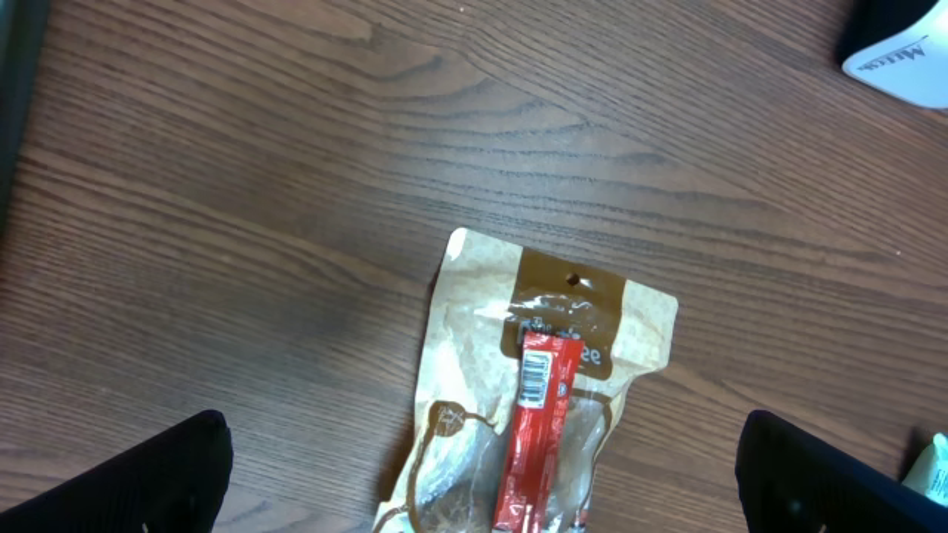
Relative to the jaws, the side-to-side position of the small barcode at 535,370 is 1.3 in right.
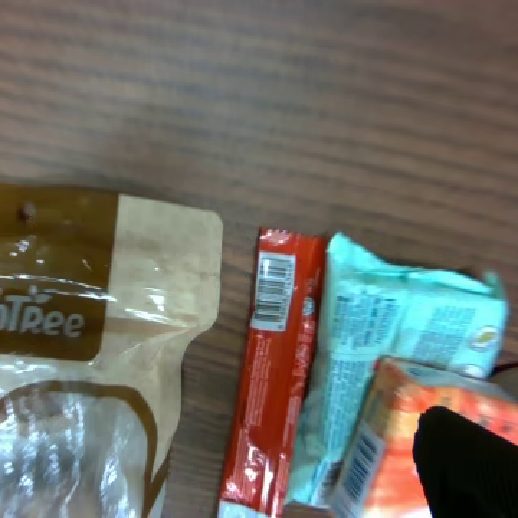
Relative to the jaws, the side-to-side position of the printed barcode at 276,264 is 1.3 in right.
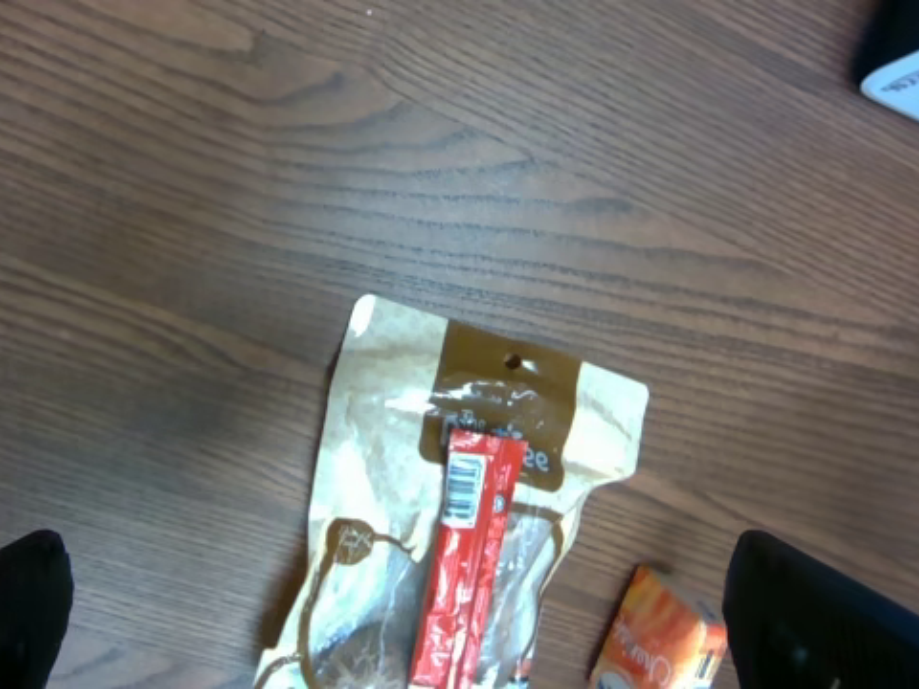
Relative to the jaws, the side-to-side position of the small barcode at 464,479 is 1.3 in right.
